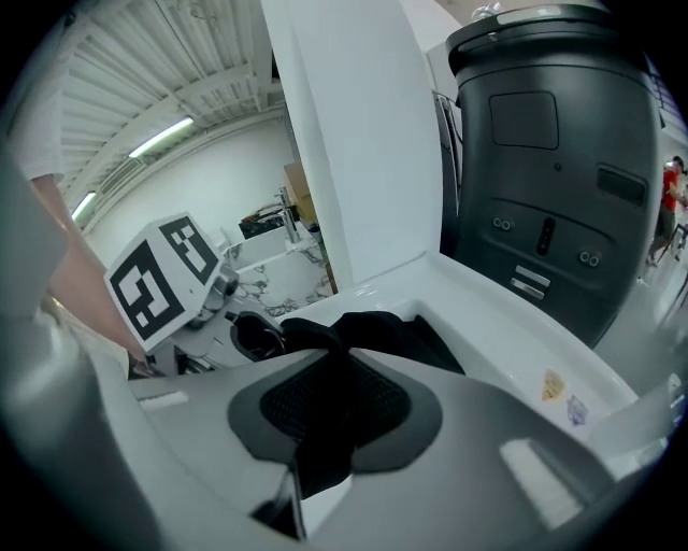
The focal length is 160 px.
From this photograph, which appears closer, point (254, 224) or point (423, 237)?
point (423, 237)

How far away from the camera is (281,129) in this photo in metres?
2.655

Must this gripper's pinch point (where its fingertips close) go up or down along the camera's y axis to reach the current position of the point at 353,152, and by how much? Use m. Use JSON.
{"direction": "up", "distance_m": 0.232}

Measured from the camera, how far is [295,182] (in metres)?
1.151

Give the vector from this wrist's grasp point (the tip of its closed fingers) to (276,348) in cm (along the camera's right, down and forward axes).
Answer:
(-6.9, 3.9, 7.1)

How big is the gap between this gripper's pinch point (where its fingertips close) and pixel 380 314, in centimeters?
13.6

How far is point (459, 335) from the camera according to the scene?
0.662 feet

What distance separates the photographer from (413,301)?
27.8 cm

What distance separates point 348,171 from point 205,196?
4089 millimetres

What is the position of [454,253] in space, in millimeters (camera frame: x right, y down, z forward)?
(401, -62, 506)

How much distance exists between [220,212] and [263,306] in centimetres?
364.8

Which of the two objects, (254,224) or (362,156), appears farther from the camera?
(254,224)

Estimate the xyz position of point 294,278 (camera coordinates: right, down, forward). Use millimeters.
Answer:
(-165, 26, 562)

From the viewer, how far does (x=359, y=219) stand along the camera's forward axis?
0.880 ft

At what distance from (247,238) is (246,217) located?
0.627 ft

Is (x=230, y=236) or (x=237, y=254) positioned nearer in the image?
(x=237, y=254)

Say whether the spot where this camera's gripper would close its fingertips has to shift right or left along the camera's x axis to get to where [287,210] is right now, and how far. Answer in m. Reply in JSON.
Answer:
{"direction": "left", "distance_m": 0.219}

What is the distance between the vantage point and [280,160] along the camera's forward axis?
2.932 m

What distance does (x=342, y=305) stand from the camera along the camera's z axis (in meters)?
0.290

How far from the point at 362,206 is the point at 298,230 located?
0.519m

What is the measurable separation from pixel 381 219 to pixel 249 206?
3745mm

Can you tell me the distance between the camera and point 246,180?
113.63 inches

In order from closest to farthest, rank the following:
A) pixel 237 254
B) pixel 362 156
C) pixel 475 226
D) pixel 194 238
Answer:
pixel 194 238
pixel 362 156
pixel 475 226
pixel 237 254

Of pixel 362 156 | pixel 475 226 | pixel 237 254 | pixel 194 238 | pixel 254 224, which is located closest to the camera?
pixel 194 238

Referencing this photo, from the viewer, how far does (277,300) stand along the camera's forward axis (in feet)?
1.892

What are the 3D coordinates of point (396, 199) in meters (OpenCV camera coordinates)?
(0.101, -0.130, 0.275)

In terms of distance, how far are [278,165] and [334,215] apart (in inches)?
144.10
